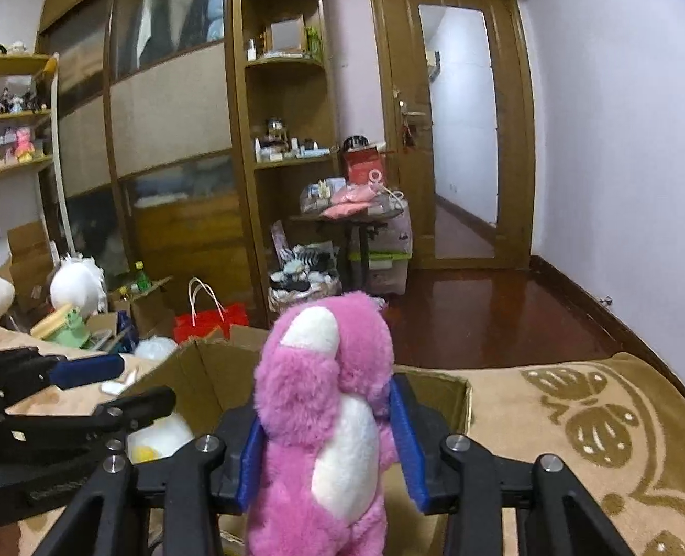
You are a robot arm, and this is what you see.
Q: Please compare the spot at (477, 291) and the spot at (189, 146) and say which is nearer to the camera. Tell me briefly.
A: the spot at (189, 146)
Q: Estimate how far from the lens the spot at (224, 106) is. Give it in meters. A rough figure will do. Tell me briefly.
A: The camera is 1.1 m from the spot at (224, 106).
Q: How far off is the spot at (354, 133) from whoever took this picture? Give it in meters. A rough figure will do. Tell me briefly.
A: The depth is 1.7 m.
